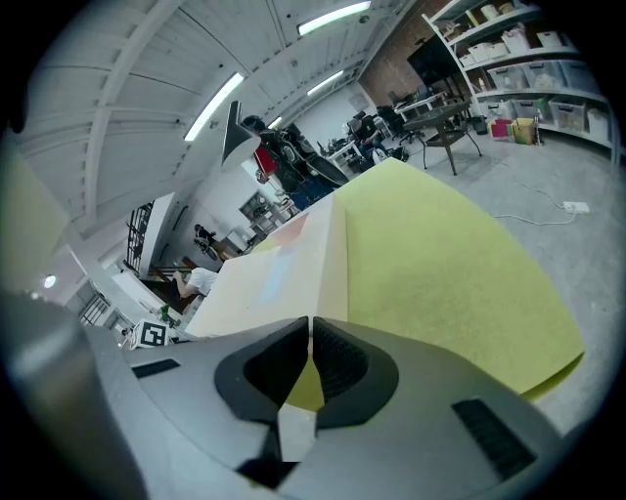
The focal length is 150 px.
point (225,189) z-depth: 3.9 m
farther from viewpoint point (236,243) vs point (435,317): Point (236,243)
farther from viewpoint point (414,136) vs point (400,327): Point (414,136)
point (417,261)-to-point (246,245) depth gap: 4.4 m
3D distance between point (417,261) and point (225,189): 5.0 m
